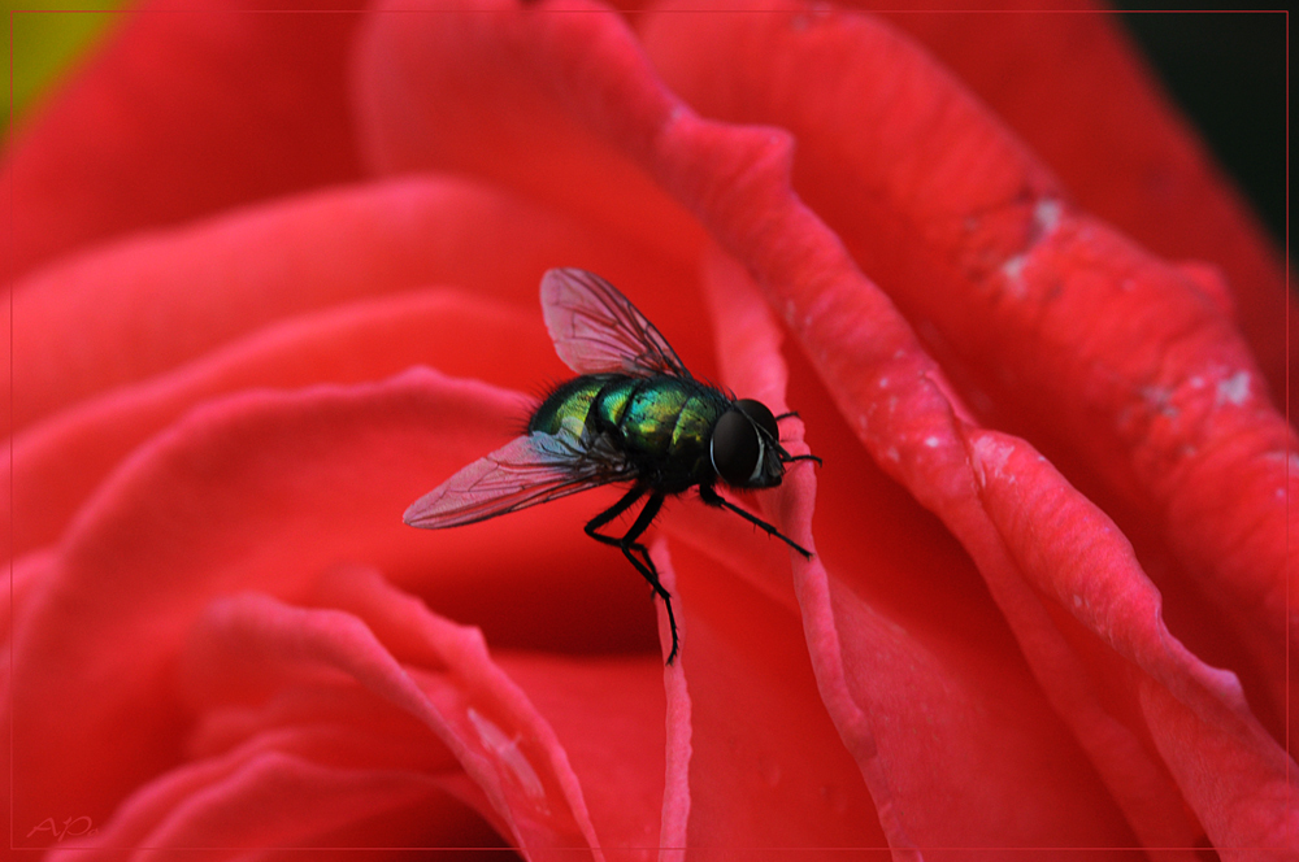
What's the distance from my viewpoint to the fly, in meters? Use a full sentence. Seen from the camera, the fly lies at a depth of 0.052 metres.
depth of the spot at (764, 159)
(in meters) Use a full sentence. As far as I can tell, the spot at (764, 159) is 0.047 metres from the camera.
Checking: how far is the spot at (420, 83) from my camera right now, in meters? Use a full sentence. Measured from the camera, the spot at (420, 83) is 0.059 metres away.
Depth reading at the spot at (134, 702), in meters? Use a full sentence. The spot at (134, 702) lies at roughly 0.055 metres from the camera.
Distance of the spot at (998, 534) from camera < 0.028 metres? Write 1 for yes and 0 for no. 0
